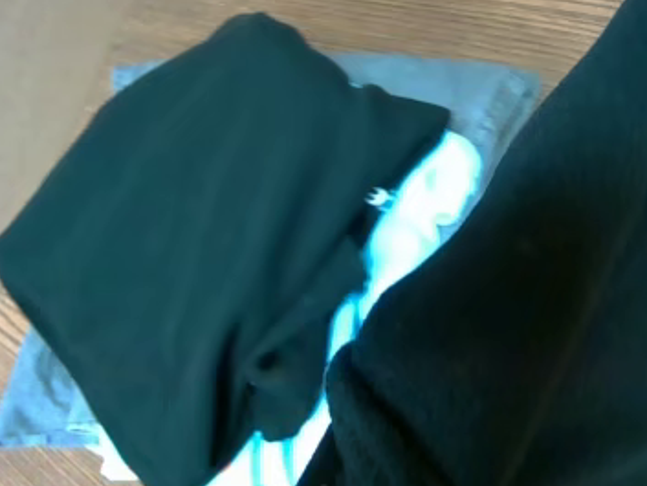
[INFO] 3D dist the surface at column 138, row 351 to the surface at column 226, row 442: 61 millimetres.
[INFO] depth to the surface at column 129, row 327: 297 millimetres.
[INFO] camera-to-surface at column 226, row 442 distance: 278 millimetres.
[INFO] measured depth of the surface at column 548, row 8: 349 millimetres.
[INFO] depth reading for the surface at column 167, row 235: 287 millimetres.
